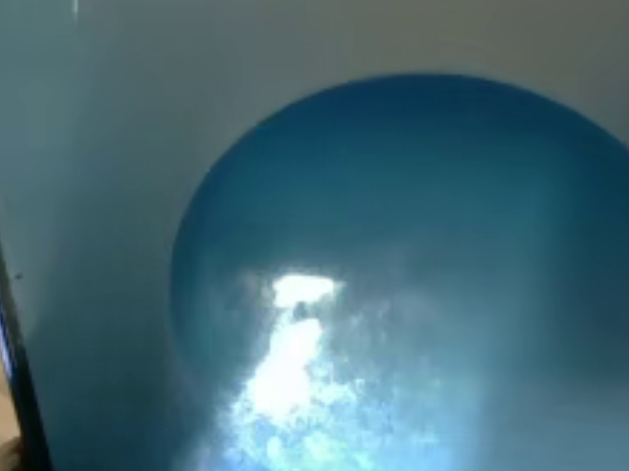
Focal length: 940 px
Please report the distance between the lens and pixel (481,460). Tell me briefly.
8.6 cm from the camera.
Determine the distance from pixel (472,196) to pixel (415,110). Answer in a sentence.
The distance is about 0.9 cm.
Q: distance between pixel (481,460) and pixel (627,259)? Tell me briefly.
2.5 cm or so.
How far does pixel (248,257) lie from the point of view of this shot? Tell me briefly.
8.0 cm from the camera.
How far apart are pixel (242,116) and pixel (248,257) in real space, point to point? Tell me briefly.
Close to 1.3 cm.
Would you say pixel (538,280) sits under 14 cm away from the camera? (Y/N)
Y.
